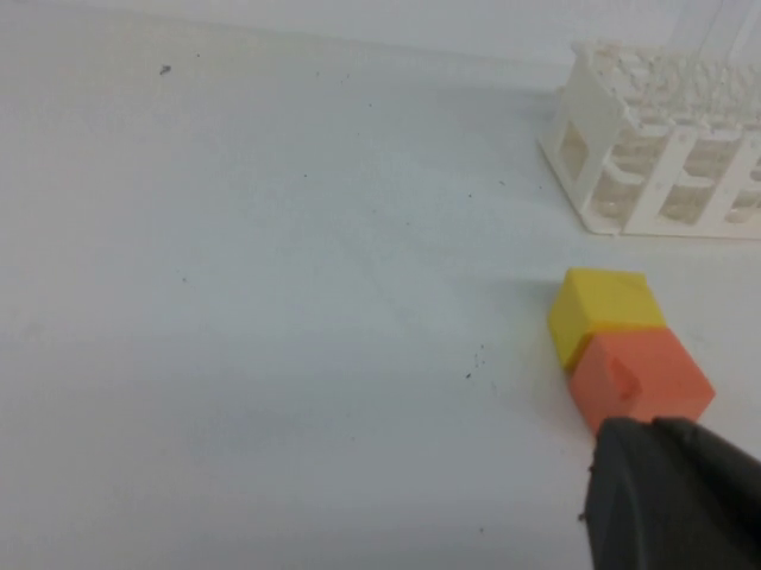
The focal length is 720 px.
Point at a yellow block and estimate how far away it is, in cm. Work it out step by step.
Pixel: (598, 299)
Opposite edges: (550, 328), (646, 284)
Size in the image = √((646 - 550)² + (328 - 284)²) = 106 px
True size ≈ 4.4 cm
Depth = focal length × true size / size in the image = 720 × 4.4 / 106 = 29.9 cm
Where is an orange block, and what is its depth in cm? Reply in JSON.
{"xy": [637, 374], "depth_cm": 26.8}
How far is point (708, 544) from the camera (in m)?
0.075
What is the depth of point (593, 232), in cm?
40.1
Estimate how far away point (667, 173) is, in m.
0.385
